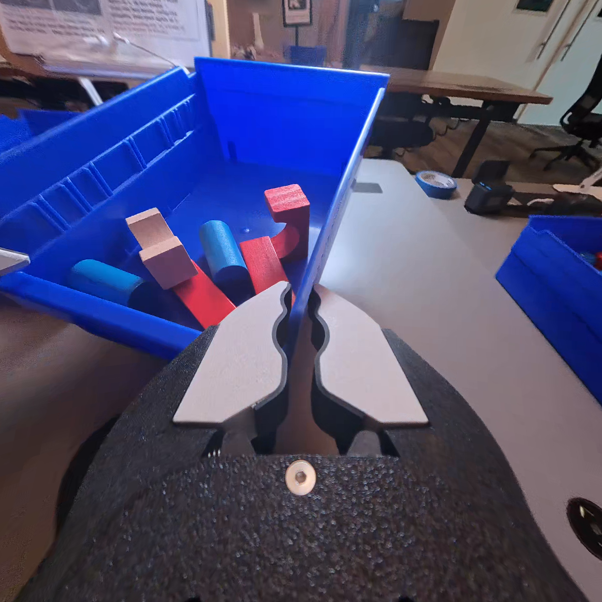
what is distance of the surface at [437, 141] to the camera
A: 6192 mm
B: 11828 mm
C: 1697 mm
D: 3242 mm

D

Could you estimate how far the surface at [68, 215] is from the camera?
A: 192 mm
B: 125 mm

A

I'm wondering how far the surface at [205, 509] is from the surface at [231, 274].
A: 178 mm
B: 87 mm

A

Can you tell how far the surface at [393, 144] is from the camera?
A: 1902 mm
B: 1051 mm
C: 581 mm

A

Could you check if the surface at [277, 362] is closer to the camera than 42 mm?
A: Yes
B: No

B

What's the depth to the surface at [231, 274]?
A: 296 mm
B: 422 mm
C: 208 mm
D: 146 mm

C

